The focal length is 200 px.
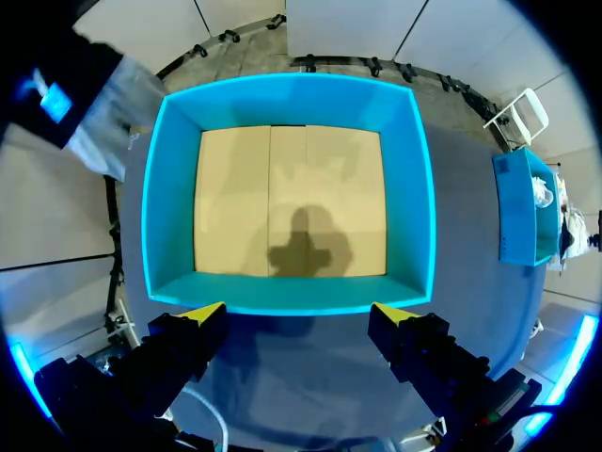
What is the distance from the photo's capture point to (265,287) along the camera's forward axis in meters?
0.281

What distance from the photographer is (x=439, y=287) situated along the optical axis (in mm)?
346

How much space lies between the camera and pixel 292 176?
338 millimetres

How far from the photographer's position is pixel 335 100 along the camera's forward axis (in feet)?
0.833

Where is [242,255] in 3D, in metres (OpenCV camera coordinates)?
(-0.101, 0.044, 0.338)

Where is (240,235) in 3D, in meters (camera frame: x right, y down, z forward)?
(-0.104, 0.009, 0.338)

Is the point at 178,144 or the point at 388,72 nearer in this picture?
the point at 178,144

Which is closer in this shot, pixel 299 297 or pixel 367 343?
pixel 299 297

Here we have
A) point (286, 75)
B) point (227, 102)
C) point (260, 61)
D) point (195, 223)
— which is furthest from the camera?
point (260, 61)

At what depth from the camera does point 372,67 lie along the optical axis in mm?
1087

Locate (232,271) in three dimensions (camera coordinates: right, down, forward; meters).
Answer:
(-0.119, 0.073, 0.337)

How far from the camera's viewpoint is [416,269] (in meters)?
0.236

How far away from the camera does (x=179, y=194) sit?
0.935 ft

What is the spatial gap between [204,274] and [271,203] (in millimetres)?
175

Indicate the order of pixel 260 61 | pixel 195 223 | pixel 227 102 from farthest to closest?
pixel 260 61 > pixel 195 223 > pixel 227 102

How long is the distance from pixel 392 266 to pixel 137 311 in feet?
1.889

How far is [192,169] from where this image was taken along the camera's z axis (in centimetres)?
32.1

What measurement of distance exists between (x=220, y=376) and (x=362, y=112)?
60.8cm

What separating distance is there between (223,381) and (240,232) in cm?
36.0

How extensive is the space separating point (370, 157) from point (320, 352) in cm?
39.0

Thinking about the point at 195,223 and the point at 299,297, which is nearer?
the point at 299,297

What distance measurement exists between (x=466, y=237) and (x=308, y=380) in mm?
483

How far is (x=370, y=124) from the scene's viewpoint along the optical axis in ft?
1.033
